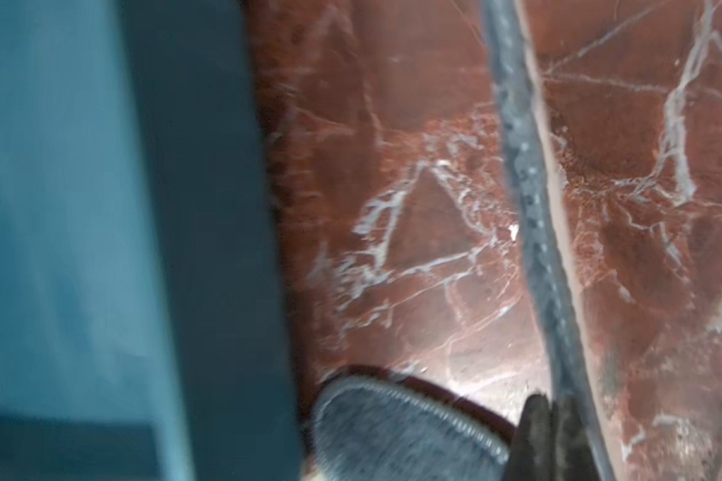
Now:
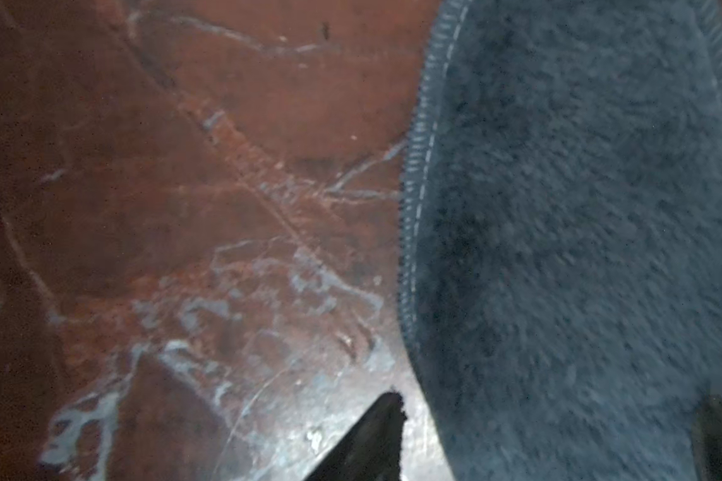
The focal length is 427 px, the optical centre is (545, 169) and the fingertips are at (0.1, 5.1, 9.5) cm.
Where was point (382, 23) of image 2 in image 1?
out of view
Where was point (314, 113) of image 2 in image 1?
[542, 28]
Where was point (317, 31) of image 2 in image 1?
out of view
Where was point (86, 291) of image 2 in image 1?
[399, 127]
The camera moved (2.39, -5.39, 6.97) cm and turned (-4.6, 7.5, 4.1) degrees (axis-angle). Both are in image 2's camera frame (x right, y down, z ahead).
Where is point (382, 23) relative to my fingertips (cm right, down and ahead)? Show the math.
Same point in image 1: out of view, so can't triangulate
Depth by eye ≈ 9.2 cm
Right of the camera ≈ -3.5 cm
Down from the camera ≈ -2.9 cm
Offset = (right, down, depth) - fingertips = (-3.5, -2.9, 9.2) - (0.1, 5.1, 9.5) = (-3.6, -8.0, -0.3) cm
Would the fingertips close on that exact spot? no
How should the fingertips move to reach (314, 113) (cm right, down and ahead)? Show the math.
Same point in image 1: (542, 28)
Lens distortion: small
Without the rotation = (542, 28) rotated by (4.6, -7.5, -4.1) degrees = (473, -10)
Disparity in x = 473 - 314 = 159 px
Pixels from centre = 473 - 545 = -72 px
Depth = (focal length * move right - pixels from centre * move ahead) / disparity = (427 * 2.39 - (-72) * 6.97) / 159 = (1020.53 - (-501.84)) / 159 = 1522.37 / 159 = 9.6 cm
Right of the camera = (x - centre x) * depth / focal length = (314 - 545) * 9.6 / 427 = -5.2 cm
Down from the camera = (y - centre y) * depth / focal length = (113 - 169) * 9.6 / 427 = -1.3 cm
Offset = (right, down, depth) - fingertips = (-5.2, -1.3, 9.6) - (0.1, 5.1, 9.5) = (-5.3, -6.4, 0.1) cm
Would the fingertips close on that exact spot? no
